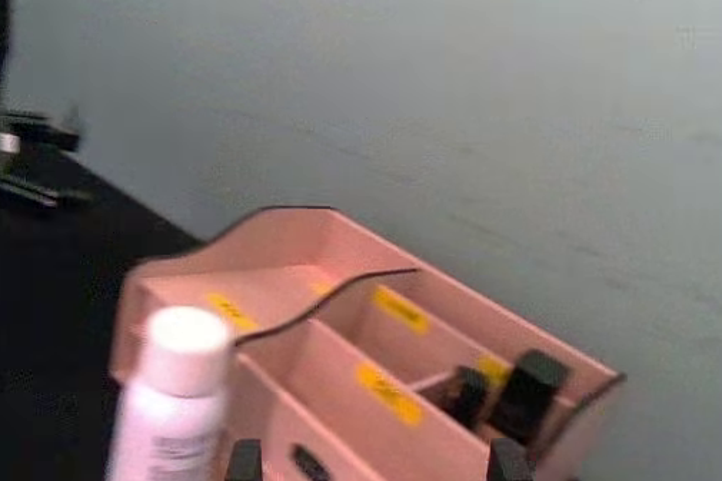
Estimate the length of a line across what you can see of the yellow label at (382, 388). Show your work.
Physical span ≈ 5.0 cm
Edge pixels: (358, 366), (420, 422)
Apparent span = √((420 - 358)² + (422 - 366)²) = 84 px
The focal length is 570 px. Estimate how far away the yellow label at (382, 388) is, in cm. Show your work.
Distance from the camera = focal length × physical span / apparent span = 570 × 5.0 / 84 = 33.9 cm
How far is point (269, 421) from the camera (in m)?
0.314
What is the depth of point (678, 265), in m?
0.419
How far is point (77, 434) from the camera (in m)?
0.358
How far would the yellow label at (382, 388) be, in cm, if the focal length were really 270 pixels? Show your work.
Distance from the camera = focal length × physical span / apparent span = 270 × 5.0 / 84 = 16.1 cm
